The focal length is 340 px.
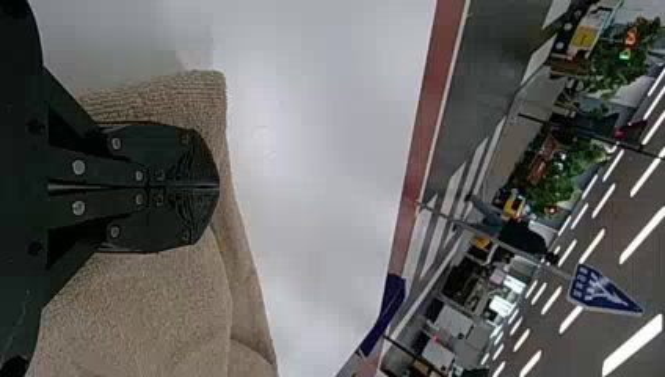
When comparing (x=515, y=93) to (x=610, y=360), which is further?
(x=515, y=93)

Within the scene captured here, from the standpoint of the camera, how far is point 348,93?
1.112 ft

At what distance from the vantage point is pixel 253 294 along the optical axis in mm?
311

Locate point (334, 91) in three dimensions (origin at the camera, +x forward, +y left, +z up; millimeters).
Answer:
(319, -2, 89)

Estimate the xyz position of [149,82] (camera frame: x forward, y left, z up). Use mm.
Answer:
(174, 94, 54)

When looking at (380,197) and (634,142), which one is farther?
(634,142)

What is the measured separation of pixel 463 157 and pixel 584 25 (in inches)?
175.66

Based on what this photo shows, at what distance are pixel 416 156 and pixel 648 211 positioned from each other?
4.979 metres

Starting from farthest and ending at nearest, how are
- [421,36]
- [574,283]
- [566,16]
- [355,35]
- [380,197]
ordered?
[566,16], [574,283], [380,197], [421,36], [355,35]

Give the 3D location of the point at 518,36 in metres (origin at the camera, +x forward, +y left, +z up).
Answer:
(4.114, -2.268, 1.833)

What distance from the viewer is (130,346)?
213mm

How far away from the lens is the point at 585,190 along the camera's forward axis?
352.86 inches

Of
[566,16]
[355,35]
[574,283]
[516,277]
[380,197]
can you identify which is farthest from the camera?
[516,277]

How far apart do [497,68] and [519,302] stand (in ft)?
22.184

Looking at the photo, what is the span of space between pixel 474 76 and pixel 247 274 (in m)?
3.640

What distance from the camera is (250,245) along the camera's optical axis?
31.3cm

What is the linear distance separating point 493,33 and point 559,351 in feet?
17.832

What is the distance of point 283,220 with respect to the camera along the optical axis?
1.115ft

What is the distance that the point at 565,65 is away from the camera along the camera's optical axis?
21.884 ft

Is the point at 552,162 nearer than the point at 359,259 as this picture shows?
No

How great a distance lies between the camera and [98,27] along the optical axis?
155 mm

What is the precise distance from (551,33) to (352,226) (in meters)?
6.967

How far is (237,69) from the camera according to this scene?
8.83 inches
